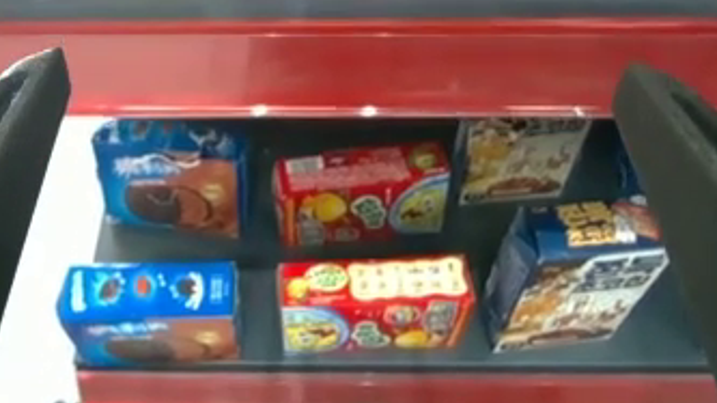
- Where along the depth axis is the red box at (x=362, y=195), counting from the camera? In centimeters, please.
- 63.0 cm
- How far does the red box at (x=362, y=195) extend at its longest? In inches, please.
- 6.0 in
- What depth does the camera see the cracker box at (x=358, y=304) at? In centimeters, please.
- 55.8 cm
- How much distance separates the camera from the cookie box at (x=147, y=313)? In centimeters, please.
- 55.0 cm
